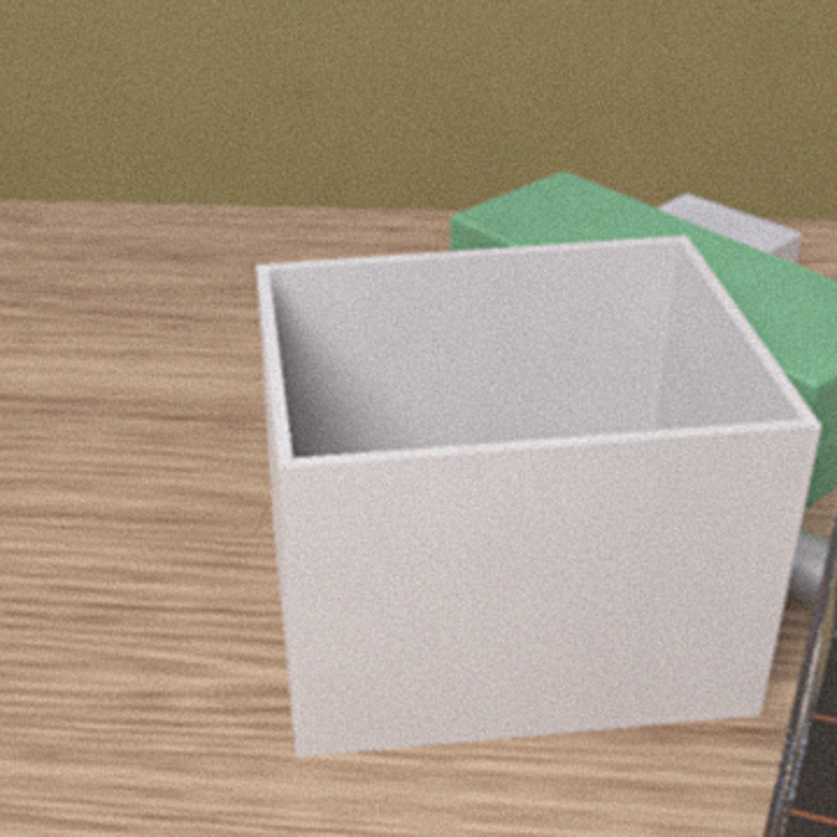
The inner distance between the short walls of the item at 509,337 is 8.4 cm.
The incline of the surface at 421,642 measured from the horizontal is 90 deg.
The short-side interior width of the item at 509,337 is 6.6 cm.
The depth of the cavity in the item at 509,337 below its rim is 6.4 cm.
